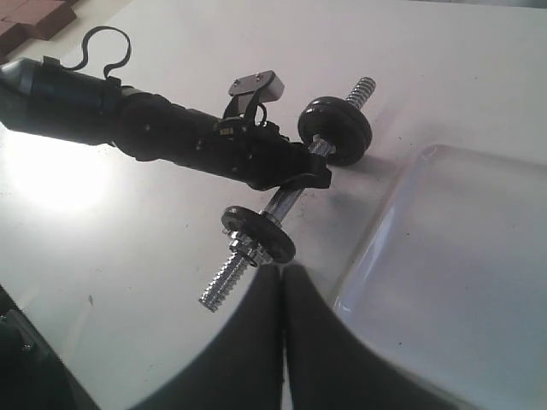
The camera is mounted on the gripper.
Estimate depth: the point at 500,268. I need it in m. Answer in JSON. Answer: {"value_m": 0.402}
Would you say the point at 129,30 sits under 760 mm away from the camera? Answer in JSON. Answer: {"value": false}
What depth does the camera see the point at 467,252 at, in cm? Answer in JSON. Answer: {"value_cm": 42.1}
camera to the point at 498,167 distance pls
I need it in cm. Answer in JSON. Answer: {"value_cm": 47.2}
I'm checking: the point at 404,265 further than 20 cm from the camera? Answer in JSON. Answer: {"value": true}
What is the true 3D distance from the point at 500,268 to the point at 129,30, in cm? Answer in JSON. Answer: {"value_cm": 95.3}
